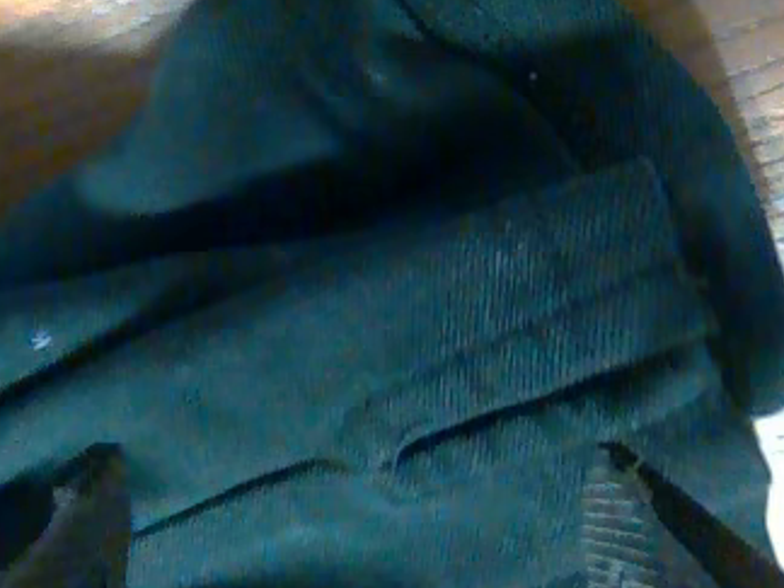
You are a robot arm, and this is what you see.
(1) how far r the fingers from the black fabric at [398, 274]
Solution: 3.1 cm from the fingertips.
